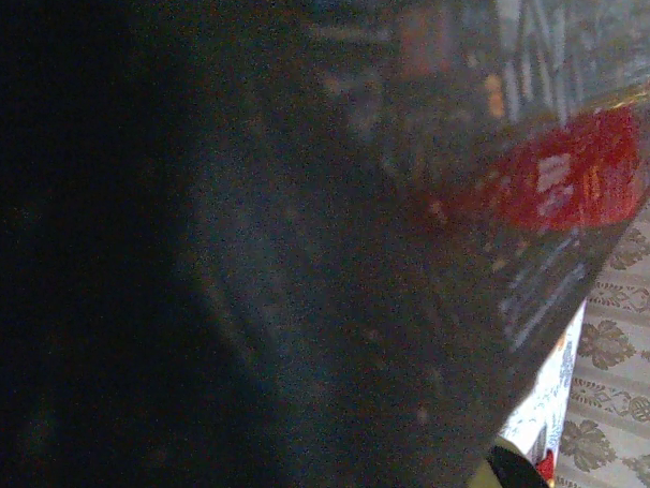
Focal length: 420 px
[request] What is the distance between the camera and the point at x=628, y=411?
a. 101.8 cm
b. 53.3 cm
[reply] b. 53.3 cm
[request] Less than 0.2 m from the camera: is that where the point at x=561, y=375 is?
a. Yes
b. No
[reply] b. No
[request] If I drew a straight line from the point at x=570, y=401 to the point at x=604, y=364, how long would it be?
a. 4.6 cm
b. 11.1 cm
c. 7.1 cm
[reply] c. 7.1 cm
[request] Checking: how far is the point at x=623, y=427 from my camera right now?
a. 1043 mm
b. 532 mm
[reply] b. 532 mm
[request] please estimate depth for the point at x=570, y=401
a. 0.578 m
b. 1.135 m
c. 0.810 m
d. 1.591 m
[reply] a. 0.578 m
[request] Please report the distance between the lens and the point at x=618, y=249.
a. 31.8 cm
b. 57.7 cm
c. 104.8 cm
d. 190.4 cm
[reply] b. 57.7 cm
